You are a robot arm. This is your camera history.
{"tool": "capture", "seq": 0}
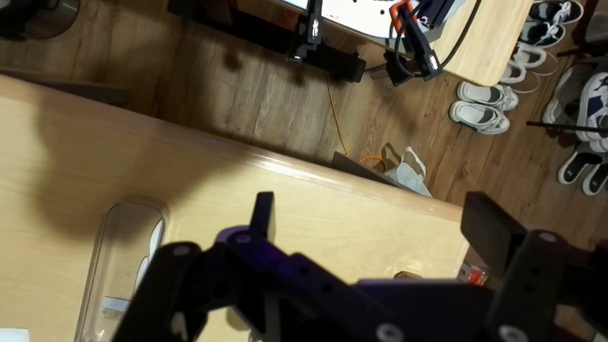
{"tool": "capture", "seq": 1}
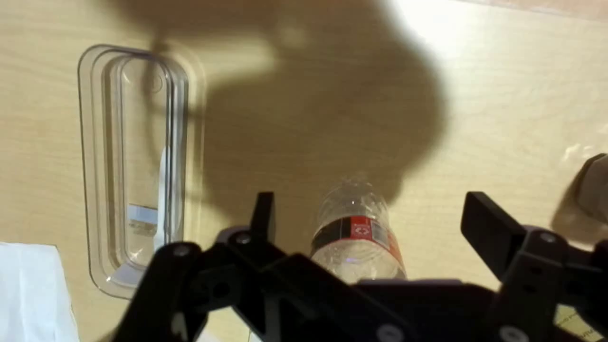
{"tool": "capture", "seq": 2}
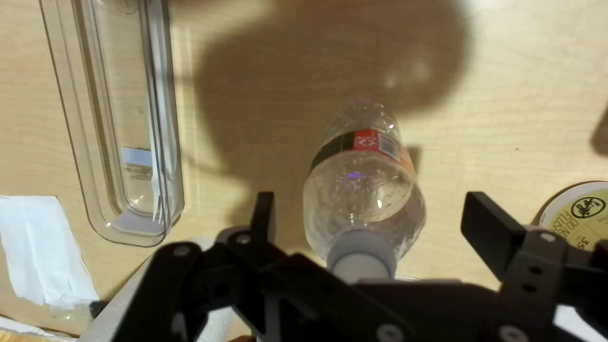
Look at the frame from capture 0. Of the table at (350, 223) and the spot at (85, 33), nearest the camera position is the table at (350, 223).
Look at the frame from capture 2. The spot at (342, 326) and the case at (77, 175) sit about 40.9cm from each other.
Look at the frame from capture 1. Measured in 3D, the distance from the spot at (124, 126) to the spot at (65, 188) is 11.2cm.
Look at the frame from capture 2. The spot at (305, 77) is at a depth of 31.3cm.
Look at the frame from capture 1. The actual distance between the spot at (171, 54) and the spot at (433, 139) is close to 26.6cm.
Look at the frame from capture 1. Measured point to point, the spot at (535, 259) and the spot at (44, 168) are 46.7cm apart.
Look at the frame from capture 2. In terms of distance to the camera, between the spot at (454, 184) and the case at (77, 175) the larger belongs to the case at (77, 175).
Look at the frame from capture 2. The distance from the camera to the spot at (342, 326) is 7.2cm.
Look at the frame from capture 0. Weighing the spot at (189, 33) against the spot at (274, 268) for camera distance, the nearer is the spot at (274, 268).
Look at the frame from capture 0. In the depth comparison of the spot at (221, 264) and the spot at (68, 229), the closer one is the spot at (221, 264).
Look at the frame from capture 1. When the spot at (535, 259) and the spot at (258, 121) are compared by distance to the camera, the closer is the spot at (535, 259).
